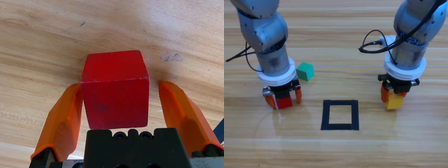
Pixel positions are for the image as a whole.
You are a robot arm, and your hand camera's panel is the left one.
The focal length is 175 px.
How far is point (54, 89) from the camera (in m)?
0.15
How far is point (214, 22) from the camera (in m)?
0.12
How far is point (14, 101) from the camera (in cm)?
16.1
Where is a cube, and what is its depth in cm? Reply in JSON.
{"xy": [115, 89], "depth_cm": 10.0}
